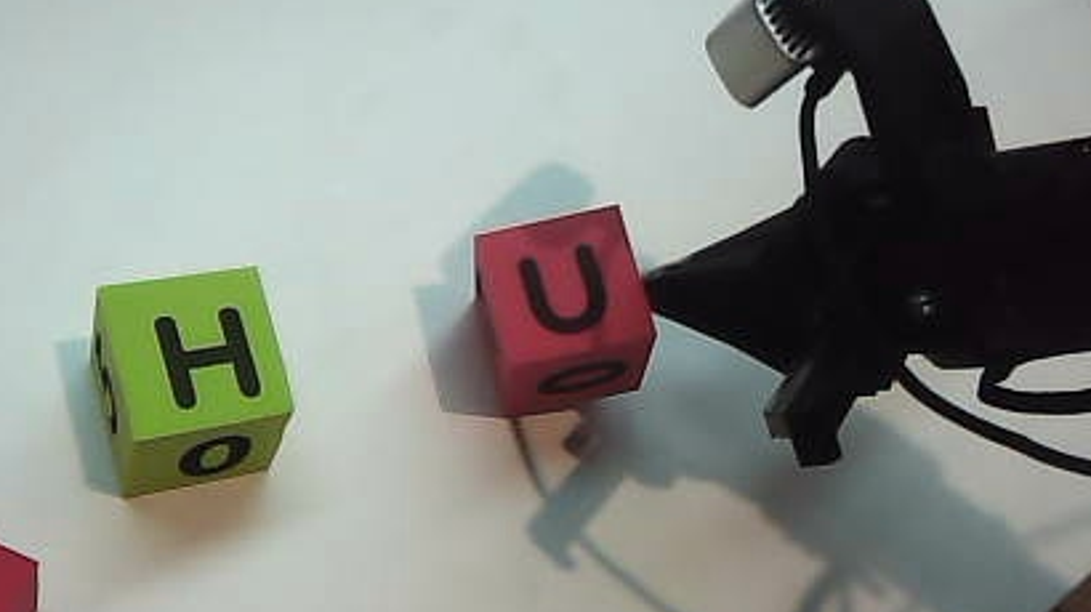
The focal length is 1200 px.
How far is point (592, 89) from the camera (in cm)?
51.9
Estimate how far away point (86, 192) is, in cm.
43.3
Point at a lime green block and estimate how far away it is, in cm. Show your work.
Location: (192, 384)
Edges: (171, 278), (211, 476)
Span in pixels = sqrt((211 - 171)**2 + (476 - 278)**2) = 202 px
Actual span ~ 6.5 cm
Distance from the camera = focal length * actual span / span in pixels = 1200 * 6.5 / 202 = 38.6 cm
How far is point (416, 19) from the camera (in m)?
0.509
